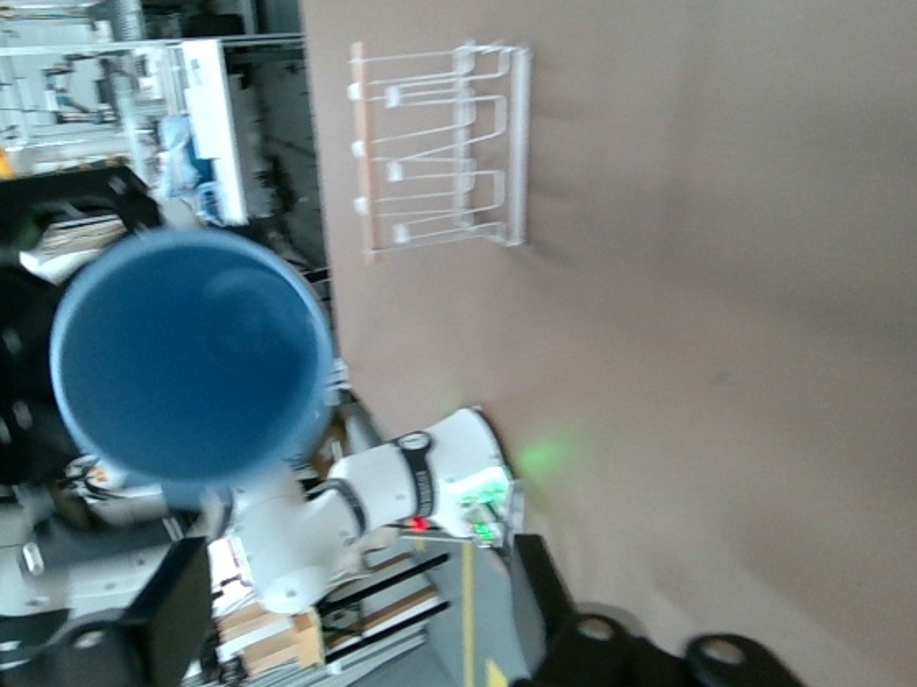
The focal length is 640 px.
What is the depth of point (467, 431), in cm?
102.8
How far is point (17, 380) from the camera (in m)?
0.228
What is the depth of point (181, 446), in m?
0.181
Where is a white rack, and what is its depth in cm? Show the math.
Pixel: (439, 150)
Edges: (439, 51), (439, 242)
Size in the image = 242 - 51 = 191 px
True size ≈ 27.6 cm
Distance = focal length * true size / size in the image = 640 * 27.6 / 191 = 92.5 cm
